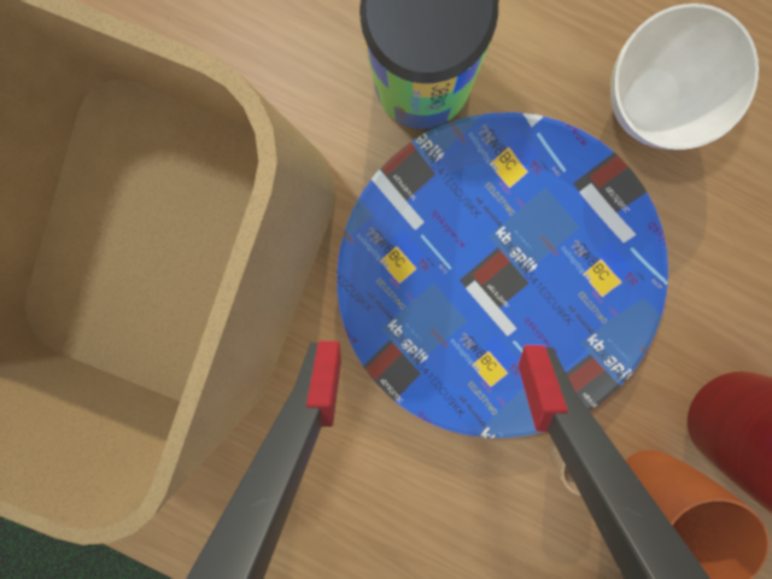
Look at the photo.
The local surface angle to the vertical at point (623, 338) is 66 deg.
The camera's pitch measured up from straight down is 8 deg.
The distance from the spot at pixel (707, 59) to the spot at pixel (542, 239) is 16.4 cm.
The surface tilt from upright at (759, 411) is 2 deg.
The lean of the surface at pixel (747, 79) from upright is 10 deg.
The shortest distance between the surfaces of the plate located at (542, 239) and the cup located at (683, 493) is 5.8 cm.
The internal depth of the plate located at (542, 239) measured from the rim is 1.4 cm.
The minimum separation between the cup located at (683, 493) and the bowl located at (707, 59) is 22.7 cm.
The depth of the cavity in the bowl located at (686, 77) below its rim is 4.1 cm.
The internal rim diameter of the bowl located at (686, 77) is 8.7 cm.
